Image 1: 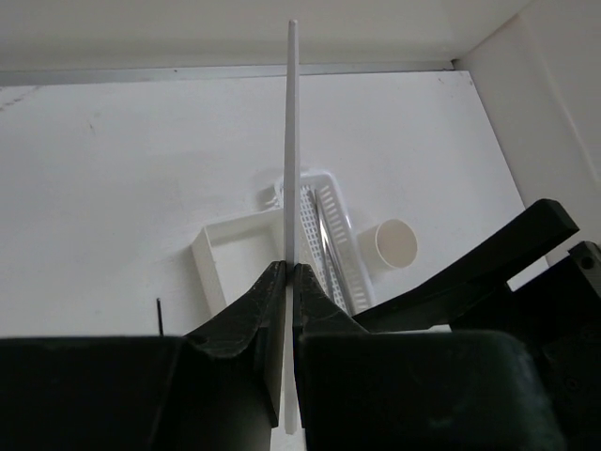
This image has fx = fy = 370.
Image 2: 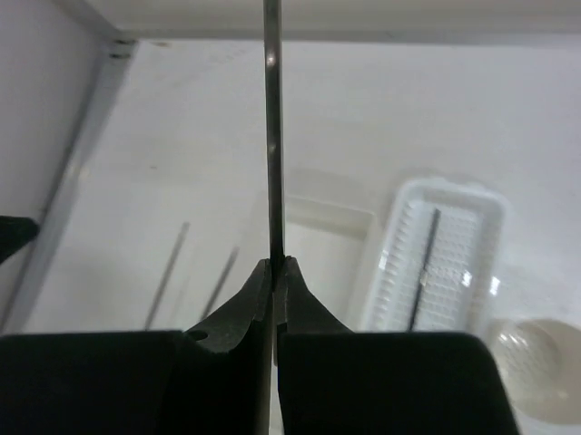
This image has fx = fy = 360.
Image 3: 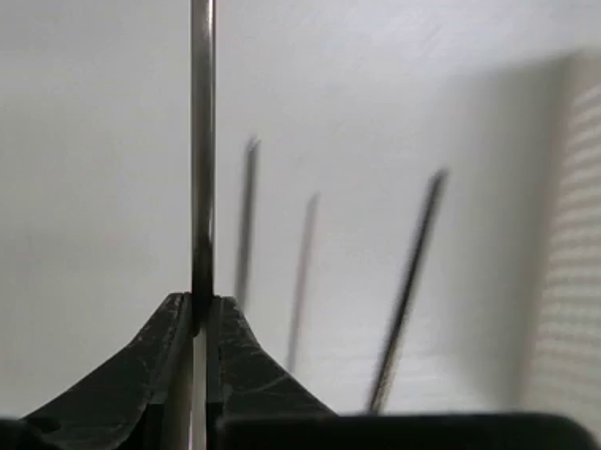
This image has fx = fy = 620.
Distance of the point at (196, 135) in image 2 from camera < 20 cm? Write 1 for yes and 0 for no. 0
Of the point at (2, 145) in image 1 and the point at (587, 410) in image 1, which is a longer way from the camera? The point at (2, 145) in image 1.
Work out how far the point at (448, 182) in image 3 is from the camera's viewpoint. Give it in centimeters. 30.6 cm.
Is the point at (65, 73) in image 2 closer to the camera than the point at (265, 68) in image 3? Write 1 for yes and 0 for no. 0
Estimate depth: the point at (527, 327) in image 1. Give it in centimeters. 19.0 cm.
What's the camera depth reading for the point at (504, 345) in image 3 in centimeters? 33.1 cm.
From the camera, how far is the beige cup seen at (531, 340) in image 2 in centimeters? 32.6 cm.
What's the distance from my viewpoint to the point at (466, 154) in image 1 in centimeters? 77.4 cm.
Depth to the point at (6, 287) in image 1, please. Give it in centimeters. 39.5 cm.
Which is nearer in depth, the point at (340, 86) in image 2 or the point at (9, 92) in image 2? The point at (340, 86) in image 2.
